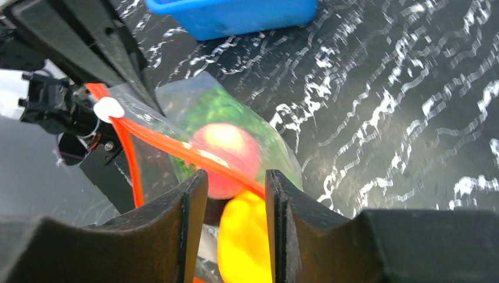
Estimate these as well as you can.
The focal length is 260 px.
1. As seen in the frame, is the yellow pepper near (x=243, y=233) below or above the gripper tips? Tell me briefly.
In the frame, the yellow pepper near (x=243, y=233) is below the gripper tips.
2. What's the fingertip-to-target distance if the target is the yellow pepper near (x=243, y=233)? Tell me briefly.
Something like 8.1 cm.
